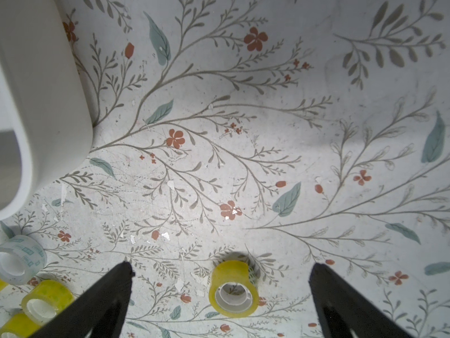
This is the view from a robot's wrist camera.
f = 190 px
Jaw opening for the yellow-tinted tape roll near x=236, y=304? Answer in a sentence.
The width of the yellow-tinted tape roll near x=236, y=304 is 4.3 cm.
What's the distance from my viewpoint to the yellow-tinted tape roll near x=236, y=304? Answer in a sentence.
Seen from the camera, the yellow-tinted tape roll near x=236, y=304 lies at a depth of 18.8 cm.
